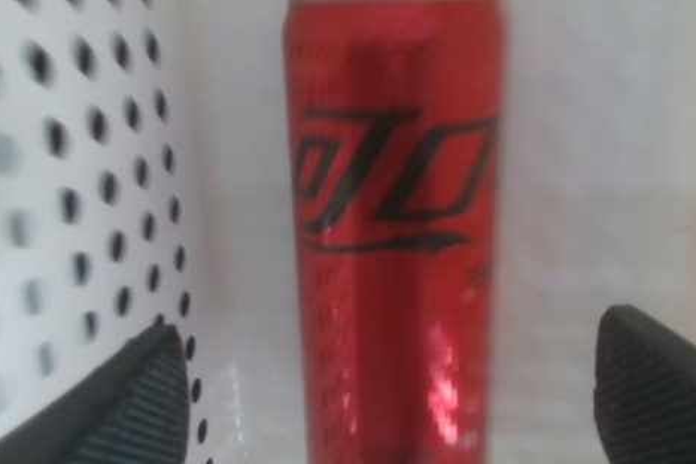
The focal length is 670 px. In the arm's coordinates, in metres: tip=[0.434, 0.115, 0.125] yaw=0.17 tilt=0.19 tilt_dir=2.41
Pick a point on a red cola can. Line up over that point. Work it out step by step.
Red cola can: at (394, 48)
Spot straight below the gripper: (420, 252)
Gap right in the image ≈ -0.005 m
Gap up in the image ≈ 0.056 m
Image right, in the arm's axes = (cos(yaw), sin(yaw)) = (cos(0.17), sin(0.17)) = (0.986, 0.169)
Image up, in the arm's axes = (-sin(yaw), cos(yaw)) = (-0.169, 0.986)
Move = gap right × image right + gap up × image up = -0.005 × (0.986, 0.169) + 0.056 × (-0.169, 0.986) = (-0.014, 0.054) m
New position = tip + move = (0.434, 0.115) + (-0.014, 0.054) = (0.420, 0.169) m
Length of the move = √((-0.014)² + 0.054²) = 0.056 m
Already lined up (within 0.02 m)? 0.056 ≥ 0.02, so no
